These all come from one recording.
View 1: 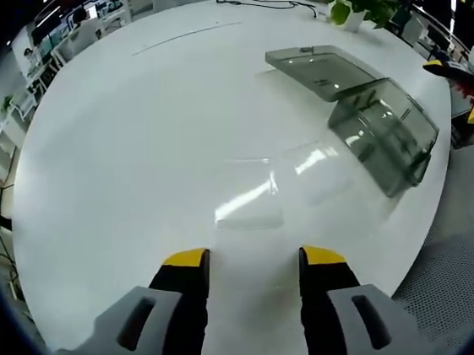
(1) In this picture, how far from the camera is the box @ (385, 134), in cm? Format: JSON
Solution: {"result_cm": 16.8}
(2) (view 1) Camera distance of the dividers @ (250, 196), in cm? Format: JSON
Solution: {"result_cm": 14.3}
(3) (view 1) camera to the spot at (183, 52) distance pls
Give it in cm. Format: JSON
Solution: {"result_cm": 25.6}
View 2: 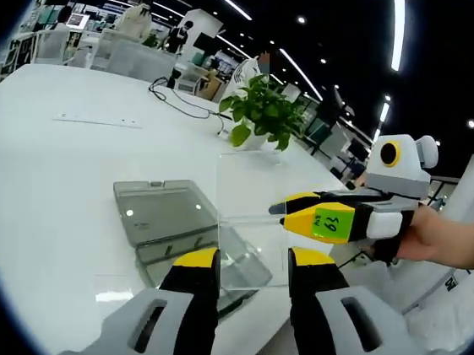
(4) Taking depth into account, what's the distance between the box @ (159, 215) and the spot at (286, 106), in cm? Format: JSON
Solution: {"result_cm": 56.5}
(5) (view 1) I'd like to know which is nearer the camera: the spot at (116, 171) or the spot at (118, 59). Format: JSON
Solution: {"result": "spot at (116, 171)"}
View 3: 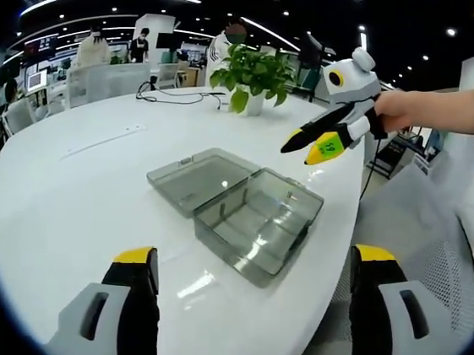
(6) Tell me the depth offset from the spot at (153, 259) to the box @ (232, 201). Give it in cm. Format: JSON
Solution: {"result_cm": 16.7}
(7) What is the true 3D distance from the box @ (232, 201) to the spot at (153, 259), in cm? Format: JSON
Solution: {"result_cm": 17.3}
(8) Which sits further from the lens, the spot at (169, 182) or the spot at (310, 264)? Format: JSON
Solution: {"result": "spot at (169, 182)"}
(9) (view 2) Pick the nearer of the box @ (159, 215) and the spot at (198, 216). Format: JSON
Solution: {"result": "box @ (159, 215)"}
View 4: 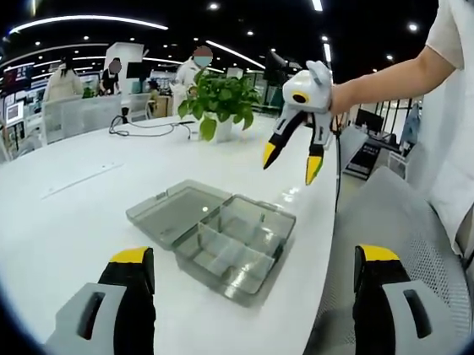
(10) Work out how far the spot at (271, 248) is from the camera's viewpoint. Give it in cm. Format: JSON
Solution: {"result_cm": 26.4}
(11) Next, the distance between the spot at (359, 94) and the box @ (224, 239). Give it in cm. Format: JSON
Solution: {"result_cm": 35.8}
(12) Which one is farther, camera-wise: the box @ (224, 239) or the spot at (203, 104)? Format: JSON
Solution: {"result": "spot at (203, 104)"}
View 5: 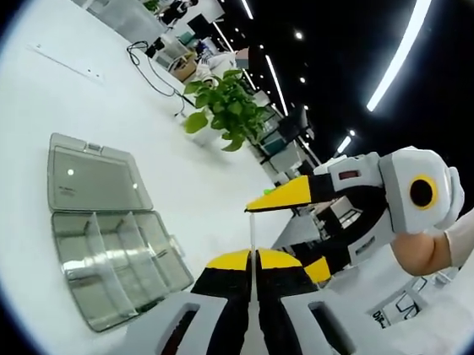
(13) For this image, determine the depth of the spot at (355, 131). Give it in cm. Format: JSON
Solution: {"result_cm": 344.2}
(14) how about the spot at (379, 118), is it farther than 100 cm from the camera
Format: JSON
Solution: {"result": true}
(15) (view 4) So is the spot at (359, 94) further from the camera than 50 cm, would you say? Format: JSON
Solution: {"result": false}
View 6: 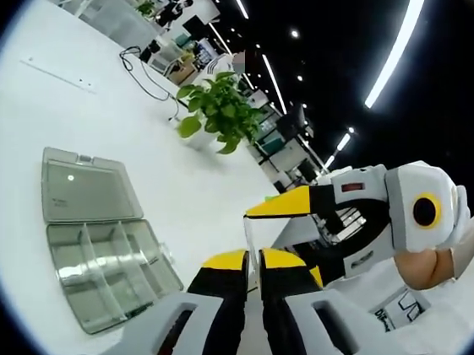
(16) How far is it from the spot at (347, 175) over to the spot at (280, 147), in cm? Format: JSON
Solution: {"result_cm": 199.4}
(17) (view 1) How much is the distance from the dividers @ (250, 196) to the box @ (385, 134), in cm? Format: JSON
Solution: {"result_cm": 19.8}
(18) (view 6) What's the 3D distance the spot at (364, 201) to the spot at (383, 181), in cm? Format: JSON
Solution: {"result_cm": 3.0}
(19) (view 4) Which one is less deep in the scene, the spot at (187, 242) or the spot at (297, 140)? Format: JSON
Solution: {"result": "spot at (187, 242)"}
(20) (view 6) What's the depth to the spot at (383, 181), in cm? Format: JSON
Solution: {"result_cm": 11.9}
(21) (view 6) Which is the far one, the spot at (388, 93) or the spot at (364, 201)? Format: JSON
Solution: {"result": "spot at (388, 93)"}
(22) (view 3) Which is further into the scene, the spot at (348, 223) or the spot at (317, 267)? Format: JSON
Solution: {"result": "spot at (348, 223)"}
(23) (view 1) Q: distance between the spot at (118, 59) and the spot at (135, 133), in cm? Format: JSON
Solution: {"result_cm": 30.7}
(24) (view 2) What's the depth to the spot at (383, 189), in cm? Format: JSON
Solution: {"result_cm": 14.2}
